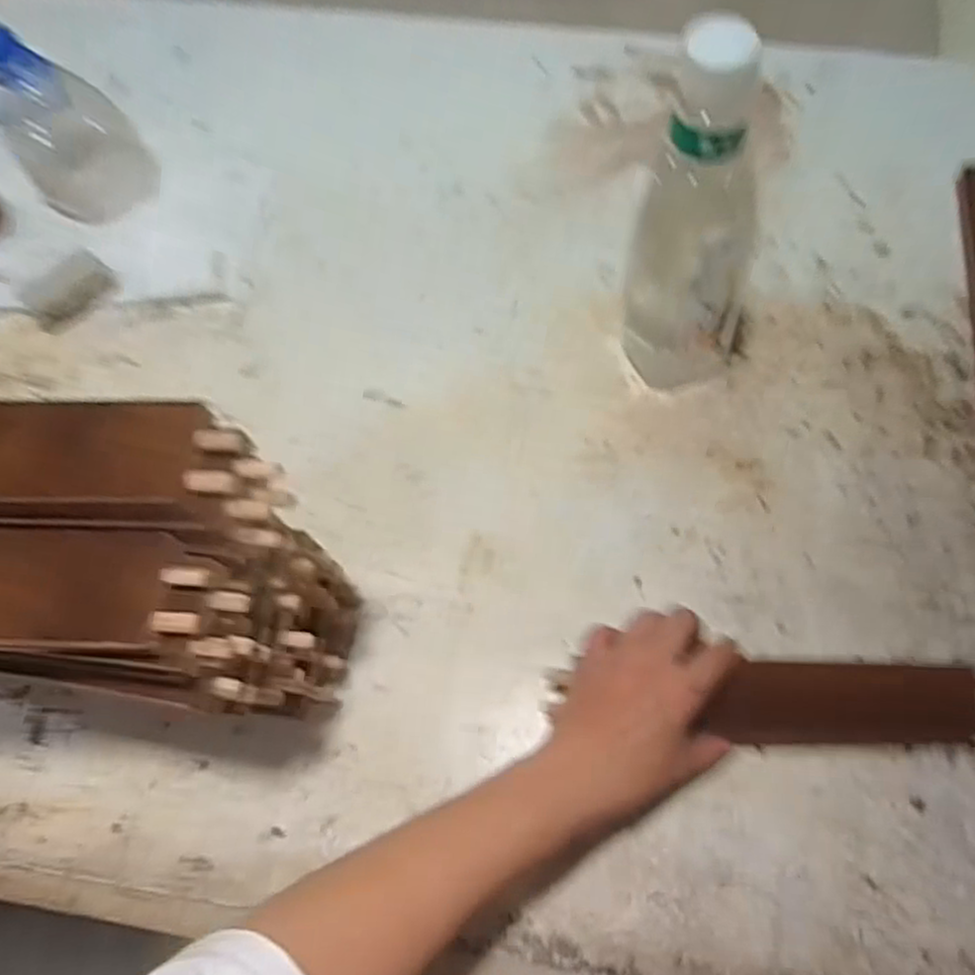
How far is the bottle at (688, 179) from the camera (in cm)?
45.0
